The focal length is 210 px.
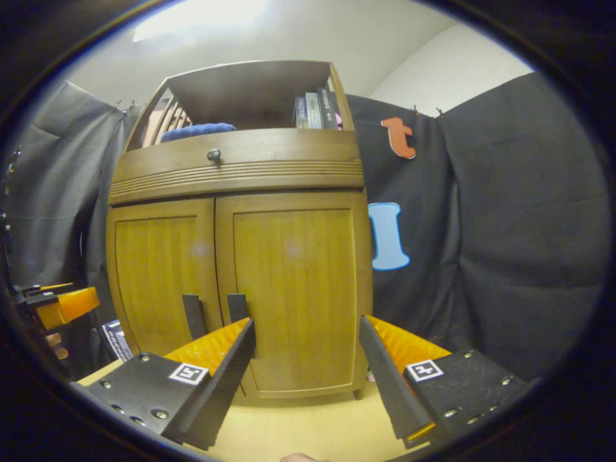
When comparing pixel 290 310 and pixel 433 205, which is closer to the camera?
pixel 290 310

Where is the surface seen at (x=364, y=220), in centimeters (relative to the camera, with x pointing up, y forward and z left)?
(2.3, 38.1, -10.8)

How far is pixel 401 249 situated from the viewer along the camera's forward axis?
819 mm

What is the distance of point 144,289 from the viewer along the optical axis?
0.302m

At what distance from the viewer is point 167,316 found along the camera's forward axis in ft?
1.003

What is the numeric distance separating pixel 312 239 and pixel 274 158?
0.189 metres

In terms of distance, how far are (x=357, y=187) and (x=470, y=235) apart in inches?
32.80

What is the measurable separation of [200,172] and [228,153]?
0.227 feet

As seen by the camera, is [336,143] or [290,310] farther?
[336,143]

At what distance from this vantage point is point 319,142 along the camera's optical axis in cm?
39.5

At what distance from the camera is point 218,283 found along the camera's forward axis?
33.1 centimetres

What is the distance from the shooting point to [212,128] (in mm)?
386

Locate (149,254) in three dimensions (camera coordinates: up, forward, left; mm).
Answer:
(-50, 313, 309)

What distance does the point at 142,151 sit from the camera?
324mm

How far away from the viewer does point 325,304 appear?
1.167 feet

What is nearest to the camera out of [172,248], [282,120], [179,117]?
[172,248]

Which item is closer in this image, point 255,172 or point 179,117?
point 255,172

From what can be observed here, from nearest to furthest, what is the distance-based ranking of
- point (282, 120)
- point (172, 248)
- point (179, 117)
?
point (172, 248) → point (179, 117) → point (282, 120)

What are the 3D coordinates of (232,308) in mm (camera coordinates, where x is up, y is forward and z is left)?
(-146, 303, 125)

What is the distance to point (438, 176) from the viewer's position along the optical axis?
35.50 inches

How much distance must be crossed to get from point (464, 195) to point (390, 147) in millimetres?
493

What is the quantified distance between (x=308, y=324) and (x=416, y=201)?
812 millimetres

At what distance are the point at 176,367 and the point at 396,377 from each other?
103 mm
